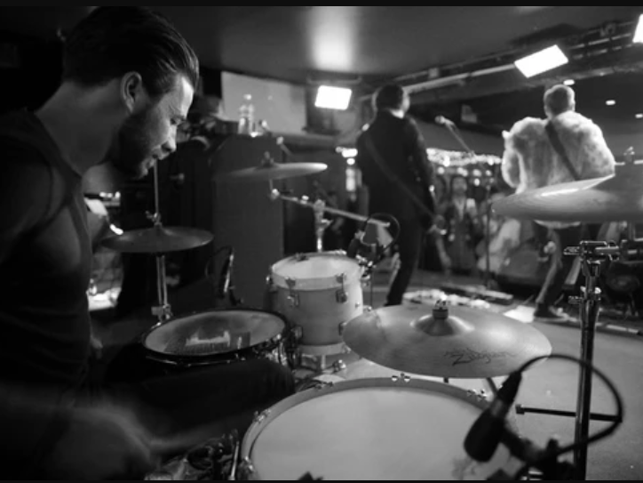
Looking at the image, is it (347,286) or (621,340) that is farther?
(621,340)

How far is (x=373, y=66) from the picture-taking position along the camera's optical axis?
587cm

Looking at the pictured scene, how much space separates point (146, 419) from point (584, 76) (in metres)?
5.16

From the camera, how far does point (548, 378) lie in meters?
3.03

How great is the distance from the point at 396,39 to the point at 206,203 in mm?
2700

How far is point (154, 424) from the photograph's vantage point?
123cm

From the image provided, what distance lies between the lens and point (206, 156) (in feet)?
13.8

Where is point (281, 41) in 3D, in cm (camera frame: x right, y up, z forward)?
(-43, 217, 479)

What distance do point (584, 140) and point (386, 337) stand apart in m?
3.17

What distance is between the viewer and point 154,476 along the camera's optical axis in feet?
3.90

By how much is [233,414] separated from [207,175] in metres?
3.17

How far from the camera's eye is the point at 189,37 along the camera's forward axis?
14.8 feet

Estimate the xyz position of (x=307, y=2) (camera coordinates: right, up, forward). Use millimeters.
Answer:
(-116, 2018, 3720)

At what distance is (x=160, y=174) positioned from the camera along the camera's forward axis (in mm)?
4264

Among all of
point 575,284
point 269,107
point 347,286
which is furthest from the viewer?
point 269,107

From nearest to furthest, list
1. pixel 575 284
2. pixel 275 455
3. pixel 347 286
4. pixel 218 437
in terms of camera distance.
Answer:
pixel 275 455 < pixel 218 437 < pixel 347 286 < pixel 575 284

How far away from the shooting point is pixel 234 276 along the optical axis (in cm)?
432

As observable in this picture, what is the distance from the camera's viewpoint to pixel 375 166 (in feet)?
13.4

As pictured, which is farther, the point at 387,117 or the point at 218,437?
the point at 387,117

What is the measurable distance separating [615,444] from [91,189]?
15.5 feet

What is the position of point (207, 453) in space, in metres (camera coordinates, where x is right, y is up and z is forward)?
(-0.35, -0.65, 1.36)

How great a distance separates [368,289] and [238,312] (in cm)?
355
